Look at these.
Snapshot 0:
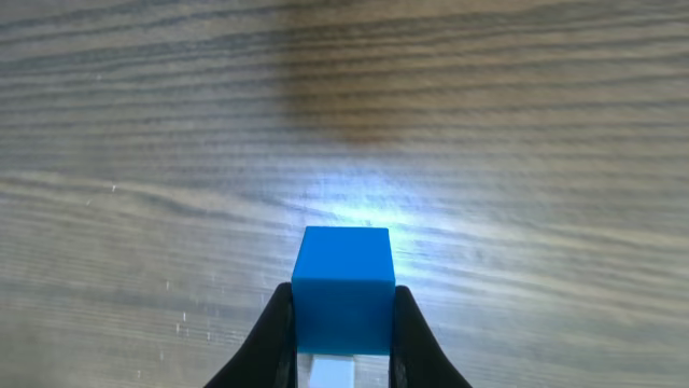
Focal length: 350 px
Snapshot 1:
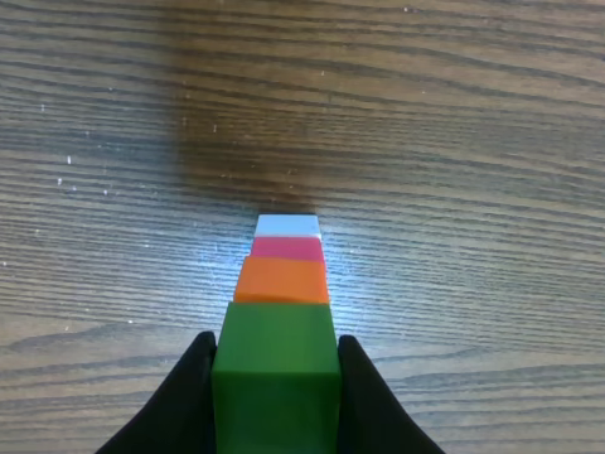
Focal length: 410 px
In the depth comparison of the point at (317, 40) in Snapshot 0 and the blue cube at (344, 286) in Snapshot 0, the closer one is the blue cube at (344, 286) in Snapshot 0.
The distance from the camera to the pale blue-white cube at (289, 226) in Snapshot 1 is 166 millimeters.
